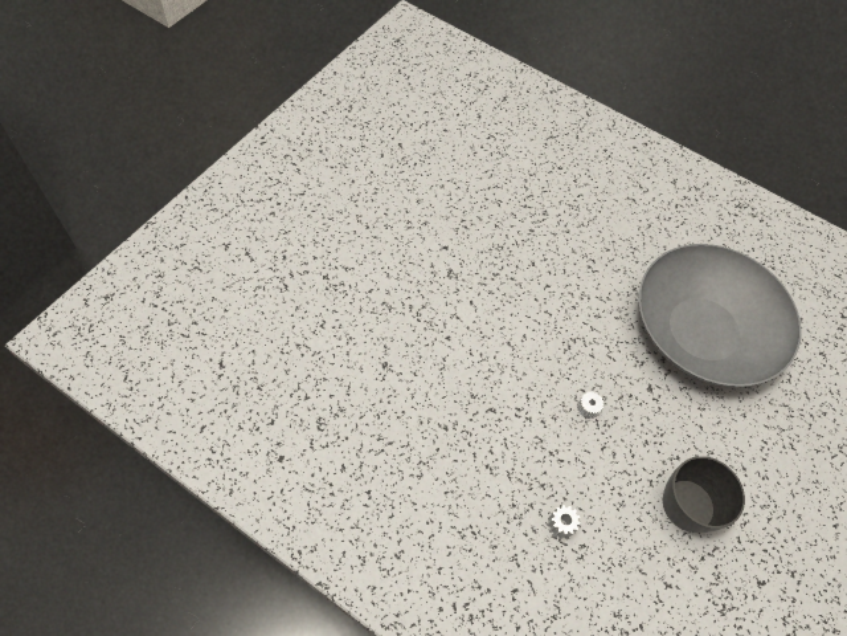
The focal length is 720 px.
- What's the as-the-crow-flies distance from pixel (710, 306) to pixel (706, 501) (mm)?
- 240 mm
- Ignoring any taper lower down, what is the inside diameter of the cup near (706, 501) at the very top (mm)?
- 67 mm
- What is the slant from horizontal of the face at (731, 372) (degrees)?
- 33 deg
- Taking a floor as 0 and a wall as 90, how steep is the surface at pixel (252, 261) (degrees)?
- 0 deg
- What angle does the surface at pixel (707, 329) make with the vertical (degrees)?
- 90 deg
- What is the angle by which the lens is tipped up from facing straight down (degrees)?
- 30 deg
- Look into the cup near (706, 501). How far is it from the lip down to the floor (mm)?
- 51 mm
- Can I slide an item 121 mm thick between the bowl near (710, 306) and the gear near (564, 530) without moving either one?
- yep
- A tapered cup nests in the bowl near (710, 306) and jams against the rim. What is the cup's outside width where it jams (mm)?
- 180 mm
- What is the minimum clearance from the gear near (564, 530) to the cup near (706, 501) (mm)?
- 90 mm
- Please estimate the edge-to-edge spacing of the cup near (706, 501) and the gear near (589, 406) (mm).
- 95 mm
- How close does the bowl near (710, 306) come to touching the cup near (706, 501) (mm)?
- 88 mm
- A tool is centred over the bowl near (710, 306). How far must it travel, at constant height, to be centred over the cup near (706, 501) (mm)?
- 216 mm
